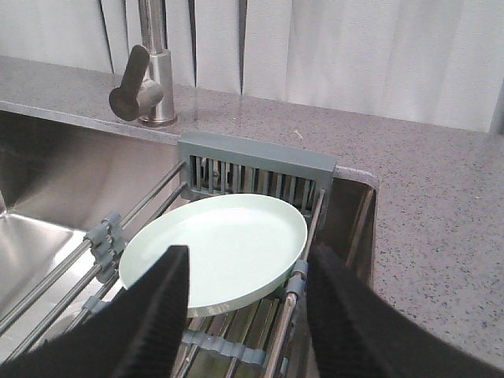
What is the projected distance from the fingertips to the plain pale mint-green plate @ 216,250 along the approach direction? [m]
0.242 m.

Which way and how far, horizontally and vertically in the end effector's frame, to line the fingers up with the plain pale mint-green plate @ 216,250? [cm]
3.0 cm to the left, 14.5 cm down.

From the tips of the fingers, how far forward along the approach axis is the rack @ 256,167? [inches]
13.0 in.

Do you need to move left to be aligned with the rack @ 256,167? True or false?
False.

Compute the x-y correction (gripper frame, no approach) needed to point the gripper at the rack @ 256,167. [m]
0.012 m to the right, 0.088 m down.

